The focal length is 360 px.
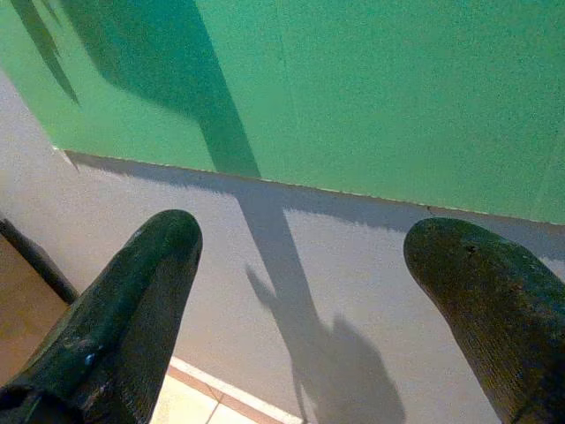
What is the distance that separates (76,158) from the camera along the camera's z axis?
366 mm

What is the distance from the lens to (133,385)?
63mm

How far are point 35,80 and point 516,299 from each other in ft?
1.15

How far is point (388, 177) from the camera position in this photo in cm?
18.0

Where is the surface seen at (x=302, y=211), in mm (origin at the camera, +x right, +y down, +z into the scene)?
(14, 2, 248)

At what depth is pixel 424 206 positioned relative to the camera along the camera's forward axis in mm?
192

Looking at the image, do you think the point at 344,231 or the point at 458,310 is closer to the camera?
the point at 458,310

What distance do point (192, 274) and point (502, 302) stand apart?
0.241 feet

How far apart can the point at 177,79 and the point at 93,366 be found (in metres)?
0.19

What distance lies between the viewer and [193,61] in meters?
0.20

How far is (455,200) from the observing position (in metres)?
0.17

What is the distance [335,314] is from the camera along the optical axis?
32.0 centimetres

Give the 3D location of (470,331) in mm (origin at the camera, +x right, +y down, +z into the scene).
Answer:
(42, 27, 79)

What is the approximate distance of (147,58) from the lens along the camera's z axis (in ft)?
0.69

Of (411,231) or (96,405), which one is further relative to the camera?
(411,231)

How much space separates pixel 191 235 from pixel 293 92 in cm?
10.6

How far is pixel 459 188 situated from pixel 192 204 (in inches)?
8.73

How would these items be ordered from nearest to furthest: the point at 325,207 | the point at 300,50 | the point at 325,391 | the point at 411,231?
the point at 411,231
the point at 300,50
the point at 325,207
the point at 325,391

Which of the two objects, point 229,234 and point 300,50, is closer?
point 300,50

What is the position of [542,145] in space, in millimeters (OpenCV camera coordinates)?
(101, -25, 137)

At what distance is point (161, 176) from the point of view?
307 millimetres

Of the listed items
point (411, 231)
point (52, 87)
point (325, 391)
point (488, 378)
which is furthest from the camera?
point (325, 391)

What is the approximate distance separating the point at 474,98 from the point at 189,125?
0.16 metres
